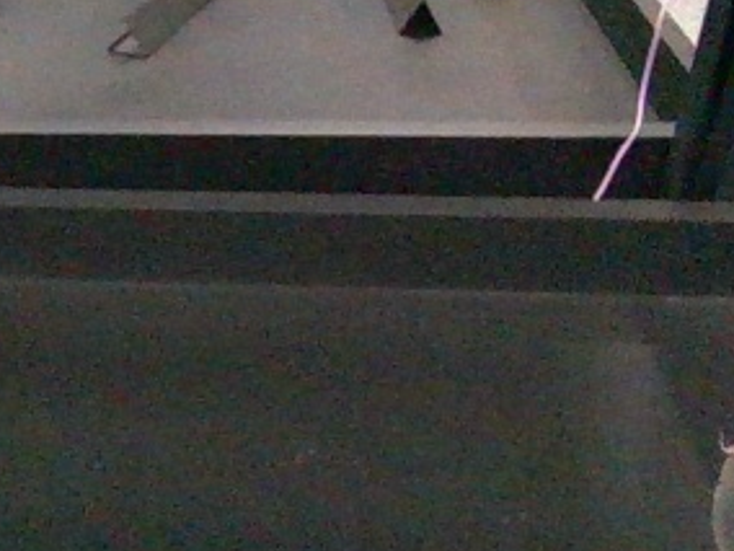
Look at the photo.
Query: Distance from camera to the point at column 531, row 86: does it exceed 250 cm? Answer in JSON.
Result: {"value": false}
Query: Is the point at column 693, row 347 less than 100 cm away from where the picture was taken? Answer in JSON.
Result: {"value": true}
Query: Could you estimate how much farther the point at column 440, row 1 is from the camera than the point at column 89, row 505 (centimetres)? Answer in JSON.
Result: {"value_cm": 67.7}
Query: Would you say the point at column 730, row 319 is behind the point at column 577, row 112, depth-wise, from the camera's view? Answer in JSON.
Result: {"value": false}
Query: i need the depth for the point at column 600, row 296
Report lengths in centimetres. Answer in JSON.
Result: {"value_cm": 83.6}
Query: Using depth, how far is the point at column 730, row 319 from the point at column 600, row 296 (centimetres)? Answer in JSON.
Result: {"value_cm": 9.3}
